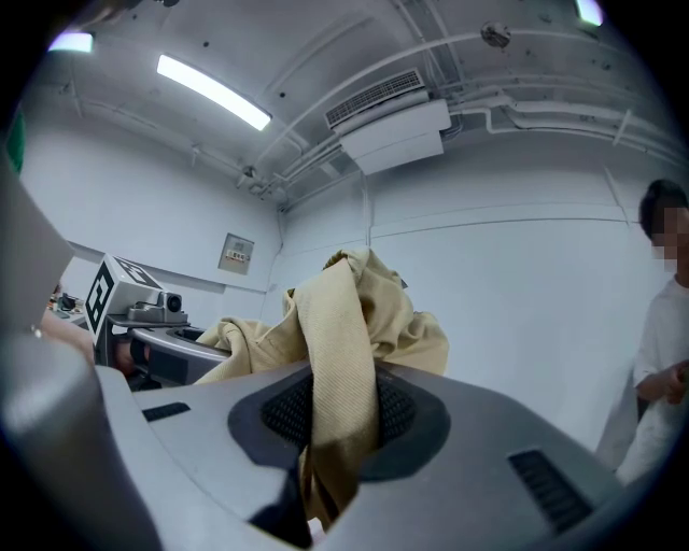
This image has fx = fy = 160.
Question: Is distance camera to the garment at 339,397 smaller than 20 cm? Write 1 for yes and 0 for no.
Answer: 1

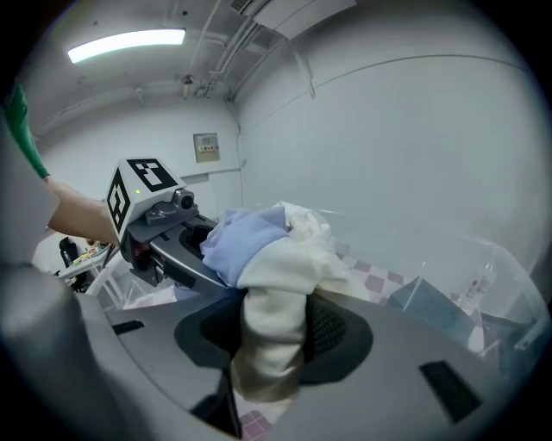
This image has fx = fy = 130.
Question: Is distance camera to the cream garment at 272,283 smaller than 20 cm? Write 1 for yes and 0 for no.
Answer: 1

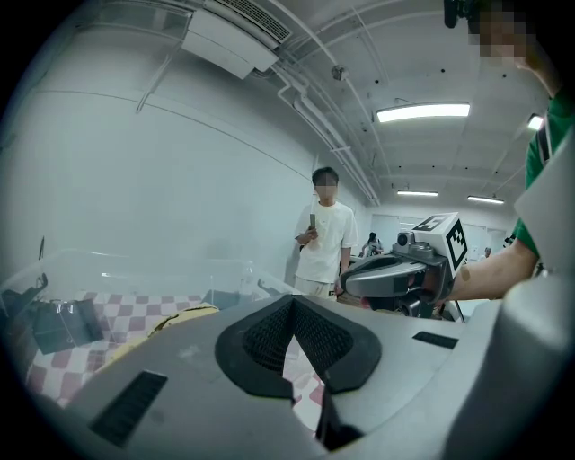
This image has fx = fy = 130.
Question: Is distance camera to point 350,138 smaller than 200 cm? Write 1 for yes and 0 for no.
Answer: 0

